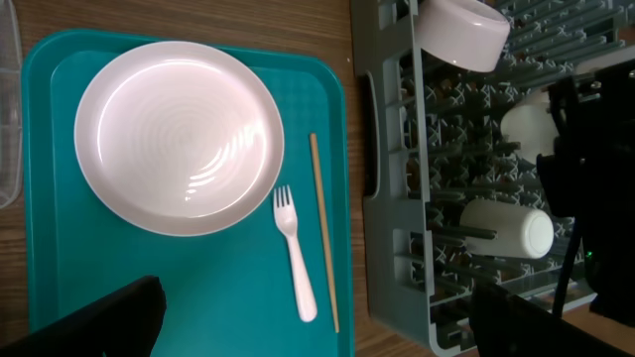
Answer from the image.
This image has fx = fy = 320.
Forward distance along the tool axis, fingertips to the white plastic fork @ x=296, y=260? (Unit: meters)

0.212

what sideways move puts the gripper in line with the bare wooden chopstick @ x=324, y=238? (Unit: meters) Use signs: + is left.

-0.008

can u tell if the glossy white plate @ x=179, y=134 is left or right of gripper

left

Relative to my fingertips, how far to the side is the white plastic fork @ x=296, y=260? (Unit: meters) Positive means left.

0.025

From where this photo was taken, how far away is the bare wooden chopstick @ x=324, y=238? (Unit: meters)

0.381

Compared with the jaws, is the smooth teal plastic tray @ x=198, y=297 on the left or the right?

left

Looking down the gripper's axis, how far ahead of the tips is the smooth teal plastic tray @ x=198, y=297? (Unit: meters)

0.170

